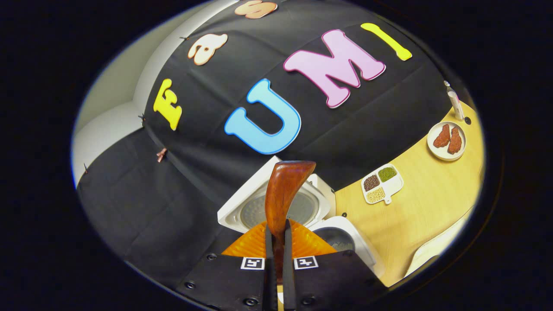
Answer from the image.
<question>Distance of the point at 197,212 relative to the point at 203,150 in millimetres? Roughly is fine.</question>
<answer>471 mm</answer>
<question>Give the range difference of the point at 203,150 relative to the point at 306,86. In millimetres, please. Roughly is fine.</question>
<answer>159 mm</answer>
<question>distance camera the point at 356,89
In millimetres, please. Roughly is fine.</question>
<answer>417 mm</answer>
